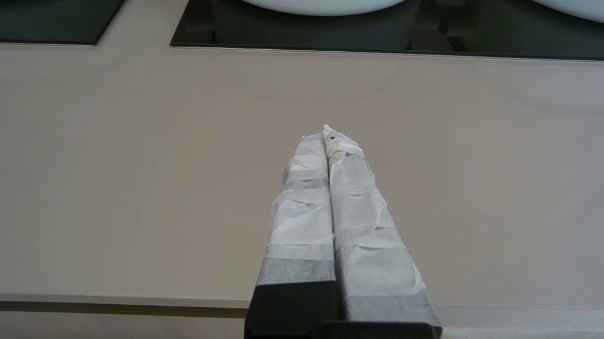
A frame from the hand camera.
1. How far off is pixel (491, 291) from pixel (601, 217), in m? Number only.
0.109
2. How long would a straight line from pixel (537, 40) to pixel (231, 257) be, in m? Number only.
0.387
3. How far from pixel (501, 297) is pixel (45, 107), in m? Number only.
0.390
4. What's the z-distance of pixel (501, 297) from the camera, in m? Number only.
0.219
